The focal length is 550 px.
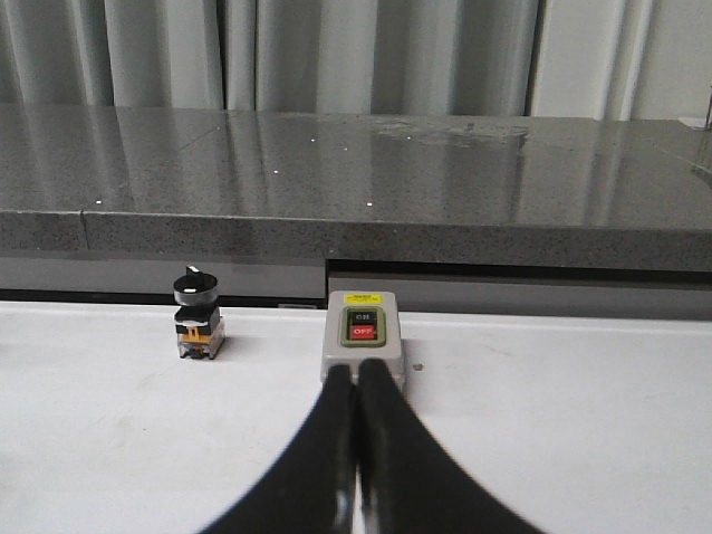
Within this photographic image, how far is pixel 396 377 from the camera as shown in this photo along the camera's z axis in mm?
387

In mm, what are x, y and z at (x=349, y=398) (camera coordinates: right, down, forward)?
(-1, 23, 96)

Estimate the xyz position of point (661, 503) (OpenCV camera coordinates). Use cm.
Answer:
(18.3, 14.1, 33.6)

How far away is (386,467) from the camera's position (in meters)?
0.076

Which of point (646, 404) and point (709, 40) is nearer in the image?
point (646, 404)

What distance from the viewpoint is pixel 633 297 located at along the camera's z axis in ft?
1.735

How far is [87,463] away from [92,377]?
0.097m

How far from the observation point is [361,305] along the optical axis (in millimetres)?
443

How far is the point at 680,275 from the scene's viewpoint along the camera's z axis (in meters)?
0.520

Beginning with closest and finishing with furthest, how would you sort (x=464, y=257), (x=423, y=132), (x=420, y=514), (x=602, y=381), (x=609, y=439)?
1. (x=420, y=514)
2. (x=609, y=439)
3. (x=602, y=381)
4. (x=464, y=257)
5. (x=423, y=132)

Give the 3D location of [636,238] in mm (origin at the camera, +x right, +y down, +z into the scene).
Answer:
(247, -25, 488)

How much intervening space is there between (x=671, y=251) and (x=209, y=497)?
0.428m

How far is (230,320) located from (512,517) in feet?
1.561

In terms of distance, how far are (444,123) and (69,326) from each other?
0.714 metres

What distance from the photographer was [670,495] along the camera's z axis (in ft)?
1.120

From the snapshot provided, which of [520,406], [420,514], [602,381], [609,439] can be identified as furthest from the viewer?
[602,381]

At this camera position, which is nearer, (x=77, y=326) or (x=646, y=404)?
(x=646, y=404)

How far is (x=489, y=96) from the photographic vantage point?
109.6 cm

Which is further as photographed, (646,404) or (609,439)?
(646,404)

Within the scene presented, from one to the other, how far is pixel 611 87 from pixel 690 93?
14.7cm

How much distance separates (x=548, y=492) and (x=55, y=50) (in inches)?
45.93

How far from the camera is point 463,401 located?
0.418 meters

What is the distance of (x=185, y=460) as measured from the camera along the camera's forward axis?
360mm
